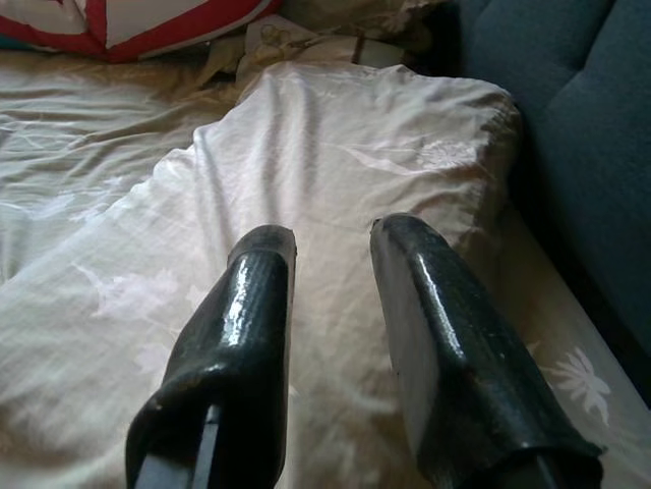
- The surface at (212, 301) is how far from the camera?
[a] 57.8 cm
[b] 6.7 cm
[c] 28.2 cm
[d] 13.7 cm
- [b] 6.7 cm
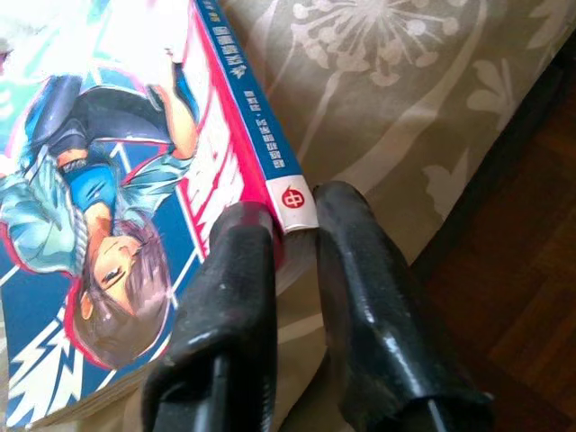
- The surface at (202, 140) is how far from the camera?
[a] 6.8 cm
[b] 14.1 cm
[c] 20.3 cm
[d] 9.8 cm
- [b] 14.1 cm
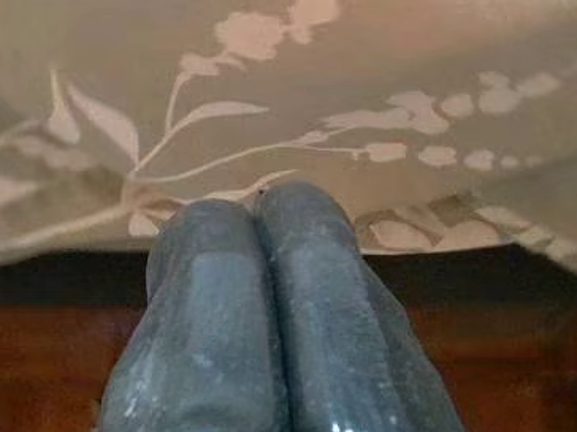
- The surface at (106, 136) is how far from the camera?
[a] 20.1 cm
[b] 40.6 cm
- [a] 20.1 cm
